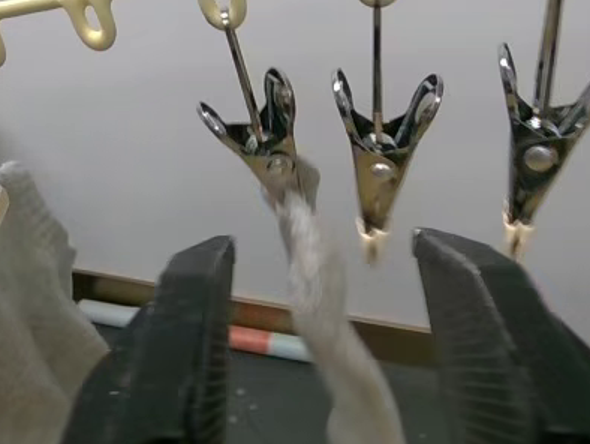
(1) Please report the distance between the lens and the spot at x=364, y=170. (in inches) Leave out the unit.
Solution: 7.7
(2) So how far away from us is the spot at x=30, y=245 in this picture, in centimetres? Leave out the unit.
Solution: 23.2
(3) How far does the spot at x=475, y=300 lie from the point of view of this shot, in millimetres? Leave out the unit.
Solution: 79
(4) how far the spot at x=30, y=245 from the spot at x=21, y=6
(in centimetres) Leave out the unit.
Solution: 9.7
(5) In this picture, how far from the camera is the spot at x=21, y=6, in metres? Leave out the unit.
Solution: 0.177
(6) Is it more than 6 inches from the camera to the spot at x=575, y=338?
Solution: No
